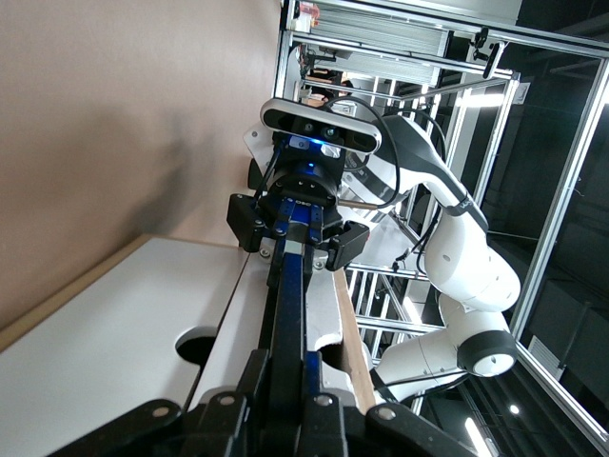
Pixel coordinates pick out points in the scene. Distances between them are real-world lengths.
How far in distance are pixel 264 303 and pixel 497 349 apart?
472 millimetres

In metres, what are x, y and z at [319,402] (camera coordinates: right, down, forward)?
(0.004, 0.053, 0.116)

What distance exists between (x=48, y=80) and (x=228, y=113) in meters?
0.503

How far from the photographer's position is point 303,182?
12.58 inches

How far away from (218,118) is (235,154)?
7.90 inches

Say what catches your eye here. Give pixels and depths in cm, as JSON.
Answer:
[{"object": "drawer panel", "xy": [238, 323], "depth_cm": 23.2}, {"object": "handle", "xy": [288, 305], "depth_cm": 18.3}]

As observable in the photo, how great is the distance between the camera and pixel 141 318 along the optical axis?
0.785ft

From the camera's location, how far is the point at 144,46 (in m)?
0.322

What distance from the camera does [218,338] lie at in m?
0.218

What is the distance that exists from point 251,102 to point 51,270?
2.590ft

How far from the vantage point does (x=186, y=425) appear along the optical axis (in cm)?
11.2

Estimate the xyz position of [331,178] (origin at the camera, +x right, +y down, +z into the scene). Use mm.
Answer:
(22, -50, 343)

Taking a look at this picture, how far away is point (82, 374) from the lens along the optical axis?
0.187 meters

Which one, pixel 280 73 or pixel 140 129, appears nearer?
pixel 140 129

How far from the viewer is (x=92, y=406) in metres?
0.170

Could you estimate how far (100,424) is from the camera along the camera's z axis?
0.536 ft

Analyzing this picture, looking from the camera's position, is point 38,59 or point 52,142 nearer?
point 38,59

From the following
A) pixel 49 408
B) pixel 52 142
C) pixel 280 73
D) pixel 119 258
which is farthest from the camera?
pixel 280 73
